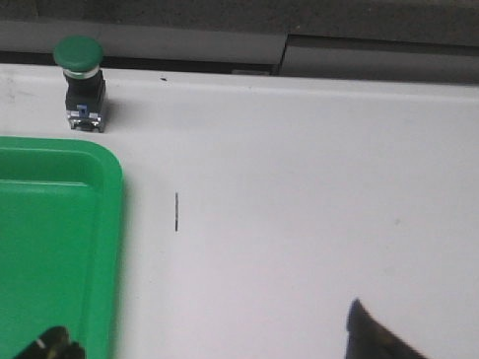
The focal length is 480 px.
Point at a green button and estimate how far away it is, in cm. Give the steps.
Location: (77, 53)
Edge pixels: (53, 53), (102, 53)
Apparent size = 102 − 53 = 49 px
Actual size ≈ 3.7 cm
Distance from the camera = focal length × actual size / apparent size = 480 × 3.7 / 49 = 36.2 cm
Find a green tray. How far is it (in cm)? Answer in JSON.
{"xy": [4, 224], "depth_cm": 37.4}
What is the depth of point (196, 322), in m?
0.35
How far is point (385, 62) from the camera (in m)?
0.49
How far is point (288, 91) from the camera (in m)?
0.48
